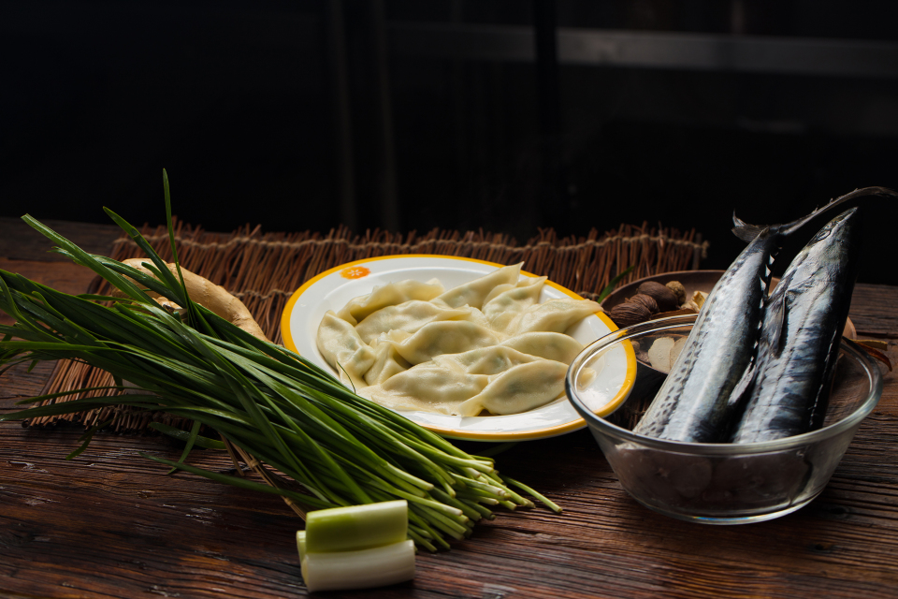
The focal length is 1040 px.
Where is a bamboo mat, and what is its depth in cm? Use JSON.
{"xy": [314, 255], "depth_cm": 90.9}
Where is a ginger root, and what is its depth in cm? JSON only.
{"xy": [203, 298], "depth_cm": 73.3}
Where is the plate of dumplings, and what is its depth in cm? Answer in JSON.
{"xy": [457, 344], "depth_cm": 73.3}
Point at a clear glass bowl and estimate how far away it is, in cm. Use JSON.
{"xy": [717, 463], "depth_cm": 54.6}
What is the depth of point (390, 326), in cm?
76.3
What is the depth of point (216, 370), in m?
0.604
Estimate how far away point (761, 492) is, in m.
0.561
